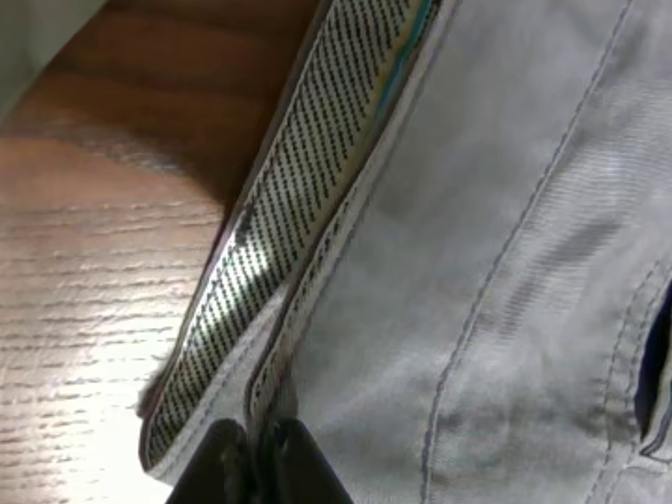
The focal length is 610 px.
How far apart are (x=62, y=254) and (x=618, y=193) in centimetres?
14.1

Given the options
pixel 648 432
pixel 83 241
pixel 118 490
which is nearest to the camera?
pixel 83 241

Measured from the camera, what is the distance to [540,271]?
168mm

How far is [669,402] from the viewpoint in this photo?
197 mm

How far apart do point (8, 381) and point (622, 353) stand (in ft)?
0.546

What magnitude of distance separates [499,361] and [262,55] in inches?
4.07

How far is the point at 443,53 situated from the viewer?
141 mm

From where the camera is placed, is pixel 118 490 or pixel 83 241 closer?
pixel 83 241

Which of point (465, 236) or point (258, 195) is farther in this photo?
point (465, 236)

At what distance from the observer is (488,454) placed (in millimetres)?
180

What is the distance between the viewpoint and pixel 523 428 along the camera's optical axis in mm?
182

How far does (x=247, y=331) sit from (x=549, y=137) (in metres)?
0.088

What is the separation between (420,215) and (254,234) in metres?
0.041

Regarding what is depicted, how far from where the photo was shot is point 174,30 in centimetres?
12.3

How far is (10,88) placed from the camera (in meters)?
0.110

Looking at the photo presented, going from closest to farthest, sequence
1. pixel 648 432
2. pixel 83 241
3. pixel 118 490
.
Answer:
pixel 83 241
pixel 118 490
pixel 648 432

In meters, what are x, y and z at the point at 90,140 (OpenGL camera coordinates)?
(-0.053, 0.024, -0.124)

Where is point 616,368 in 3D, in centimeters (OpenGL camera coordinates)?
(8.0, -3.4, -18.7)

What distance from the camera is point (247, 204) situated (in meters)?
0.137

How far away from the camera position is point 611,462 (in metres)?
0.193

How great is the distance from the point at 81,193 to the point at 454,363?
0.343 ft

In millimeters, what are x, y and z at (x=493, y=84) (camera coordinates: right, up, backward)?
(37, 40, -148)

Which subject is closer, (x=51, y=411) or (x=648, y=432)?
(x=51, y=411)
